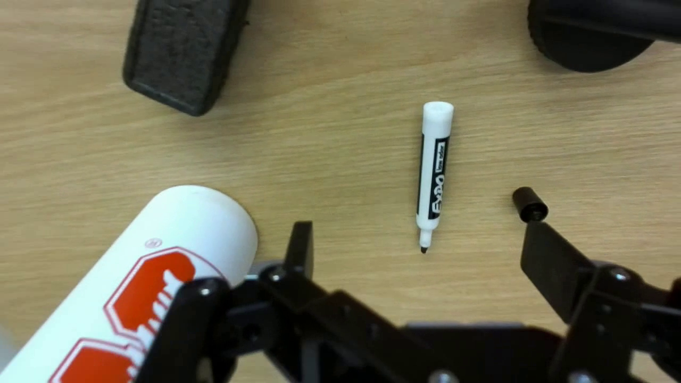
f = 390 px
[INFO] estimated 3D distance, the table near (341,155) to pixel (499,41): 119 mm
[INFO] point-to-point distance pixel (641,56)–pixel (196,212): 291 mm
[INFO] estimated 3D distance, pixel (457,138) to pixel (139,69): 196 mm
